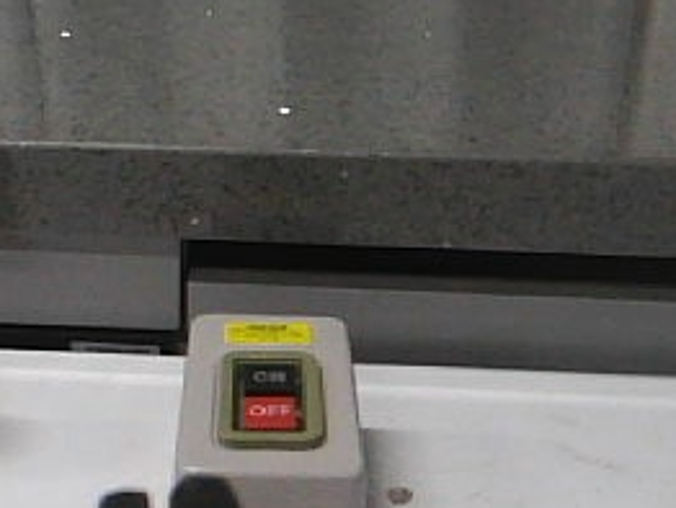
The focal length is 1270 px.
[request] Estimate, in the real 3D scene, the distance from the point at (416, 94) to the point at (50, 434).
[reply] 220 mm
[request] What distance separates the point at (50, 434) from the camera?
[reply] 473 mm
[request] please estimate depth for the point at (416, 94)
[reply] 568 mm
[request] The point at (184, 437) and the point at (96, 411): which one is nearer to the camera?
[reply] The point at (184, 437)
